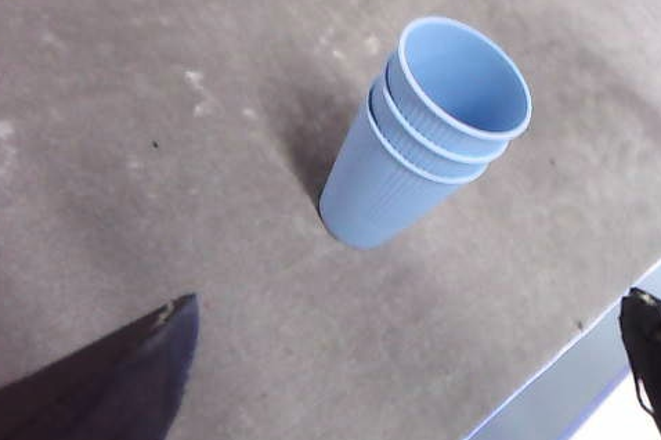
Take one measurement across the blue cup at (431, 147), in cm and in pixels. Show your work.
Actual span ~ 6.8 cm
Endpoints: (369, 98), (466, 175)
Span in pixels = sqrt((466 - 369)**2 + (175 - 98)**2) = 124 px
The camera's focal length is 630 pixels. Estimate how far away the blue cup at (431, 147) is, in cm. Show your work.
Distance from the camera = focal length * actual span / span in pixels = 630 * 6.8 / 124 = 34.5 cm
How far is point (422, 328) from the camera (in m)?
0.41
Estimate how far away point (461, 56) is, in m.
0.37
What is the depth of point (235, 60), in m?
0.47
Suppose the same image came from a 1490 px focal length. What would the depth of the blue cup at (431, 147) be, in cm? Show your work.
Distance from the camera = focal length * actual span / span in pixels = 1490 * 6.8 / 124 = 81.7 cm
